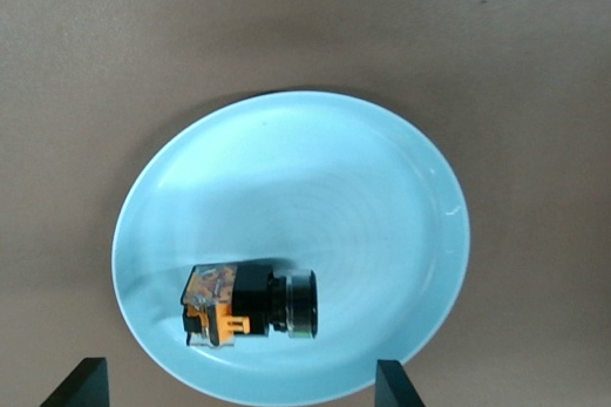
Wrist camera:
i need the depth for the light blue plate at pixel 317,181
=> Roughly 0.237 m from the viewpoint.
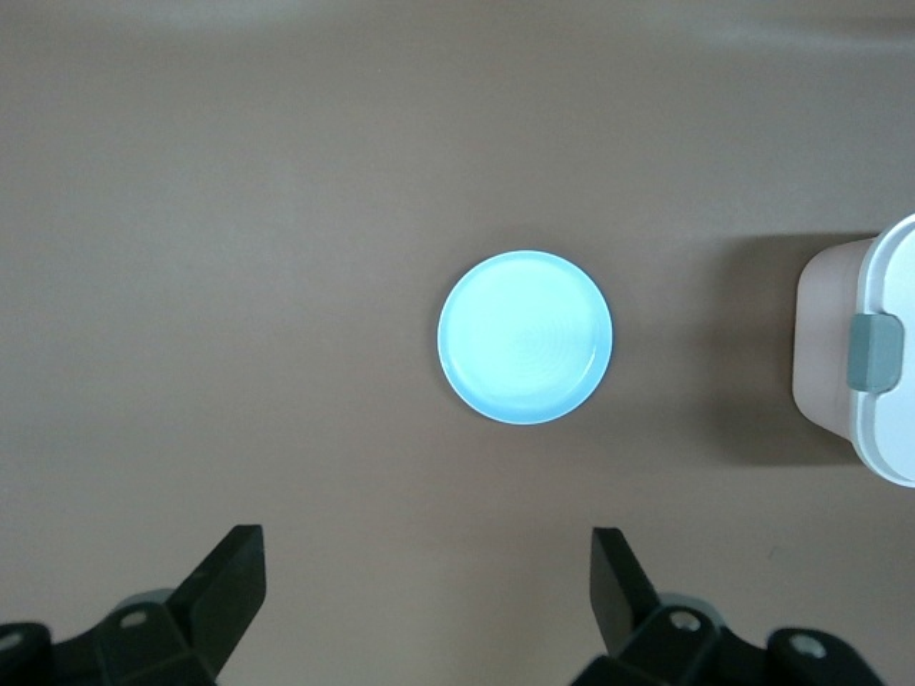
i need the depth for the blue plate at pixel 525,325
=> Roughly 0.605 m from the viewpoint.
